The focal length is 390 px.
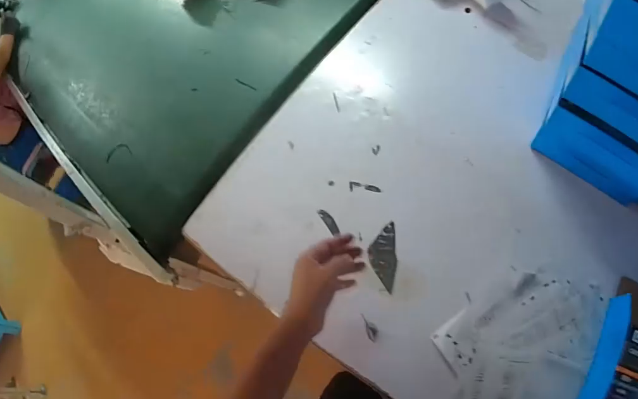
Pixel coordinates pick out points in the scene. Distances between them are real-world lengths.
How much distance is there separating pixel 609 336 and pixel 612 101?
0.320m

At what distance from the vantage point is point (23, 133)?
1.194 metres

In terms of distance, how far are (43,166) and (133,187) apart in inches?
44.04

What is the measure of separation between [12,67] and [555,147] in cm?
149.7

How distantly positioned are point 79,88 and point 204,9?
1.220 feet

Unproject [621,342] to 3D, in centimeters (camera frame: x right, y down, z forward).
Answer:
(40.5, 19.1, 37.8)

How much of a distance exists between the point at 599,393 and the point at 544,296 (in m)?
0.165

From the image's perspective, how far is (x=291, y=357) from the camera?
0.385 m

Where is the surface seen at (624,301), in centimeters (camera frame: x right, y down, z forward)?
(43.4, 14.5, 41.2)

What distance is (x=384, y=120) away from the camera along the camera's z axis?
622mm

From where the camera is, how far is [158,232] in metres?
0.635

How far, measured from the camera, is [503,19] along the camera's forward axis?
2.080 feet

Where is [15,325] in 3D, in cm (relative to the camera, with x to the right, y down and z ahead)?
(-156.3, 64.8, 147.1)

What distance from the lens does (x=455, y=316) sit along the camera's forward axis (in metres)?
0.492

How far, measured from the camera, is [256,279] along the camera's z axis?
56.4 cm

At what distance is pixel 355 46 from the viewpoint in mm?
674

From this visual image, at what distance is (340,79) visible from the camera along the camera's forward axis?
0.657 metres

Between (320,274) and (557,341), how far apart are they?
1.142 ft
